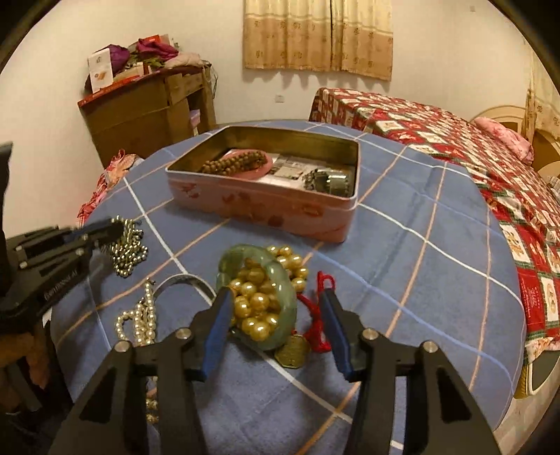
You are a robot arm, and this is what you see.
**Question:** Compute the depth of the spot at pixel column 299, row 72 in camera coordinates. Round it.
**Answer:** ~65 in

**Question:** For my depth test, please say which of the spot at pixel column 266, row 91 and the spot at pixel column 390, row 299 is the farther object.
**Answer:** the spot at pixel column 266, row 91

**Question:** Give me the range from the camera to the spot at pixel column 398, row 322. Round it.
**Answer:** ~5 in

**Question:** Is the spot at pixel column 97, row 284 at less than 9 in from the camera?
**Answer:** yep

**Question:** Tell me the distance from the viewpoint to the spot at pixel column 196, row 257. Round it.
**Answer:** ~7 in

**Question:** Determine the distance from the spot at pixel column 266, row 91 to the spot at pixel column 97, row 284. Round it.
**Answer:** ~88 in

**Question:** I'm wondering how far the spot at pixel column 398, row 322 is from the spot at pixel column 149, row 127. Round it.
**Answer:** ~50 in

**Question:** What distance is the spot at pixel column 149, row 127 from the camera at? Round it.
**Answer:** ~36 in

